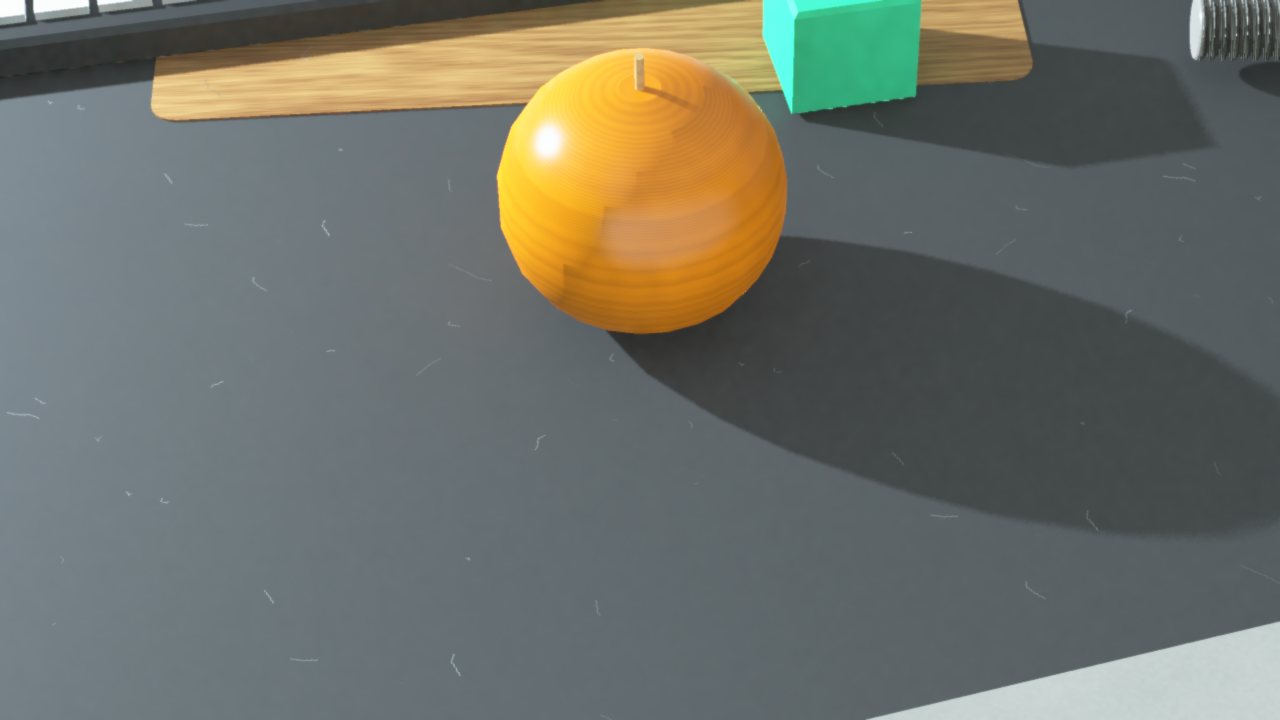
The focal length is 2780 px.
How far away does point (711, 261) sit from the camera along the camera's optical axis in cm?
71.4

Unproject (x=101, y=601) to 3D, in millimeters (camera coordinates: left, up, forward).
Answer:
(134, -60, 690)

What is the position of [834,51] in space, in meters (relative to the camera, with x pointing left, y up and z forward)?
(-0.056, 0.089, 0.802)

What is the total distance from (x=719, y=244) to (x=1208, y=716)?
14.04 inches

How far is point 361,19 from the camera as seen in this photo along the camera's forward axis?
0.845 meters

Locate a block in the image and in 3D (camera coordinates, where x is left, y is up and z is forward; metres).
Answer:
(843,50), at (-0.059, 0.090, 0.803)

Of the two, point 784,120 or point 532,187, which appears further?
point 784,120

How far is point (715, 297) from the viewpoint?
0.725 m

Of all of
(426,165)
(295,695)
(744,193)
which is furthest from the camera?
(426,165)

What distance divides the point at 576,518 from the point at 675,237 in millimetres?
76

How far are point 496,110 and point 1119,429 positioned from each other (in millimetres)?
215

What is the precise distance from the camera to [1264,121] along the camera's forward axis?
31.99 inches

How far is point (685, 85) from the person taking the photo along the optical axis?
719 millimetres

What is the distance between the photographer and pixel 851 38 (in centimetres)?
80.0

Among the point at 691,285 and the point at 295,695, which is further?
the point at 691,285

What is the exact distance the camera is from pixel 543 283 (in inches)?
28.68

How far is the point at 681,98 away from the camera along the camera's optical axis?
0.715 meters

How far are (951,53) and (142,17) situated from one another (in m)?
0.244
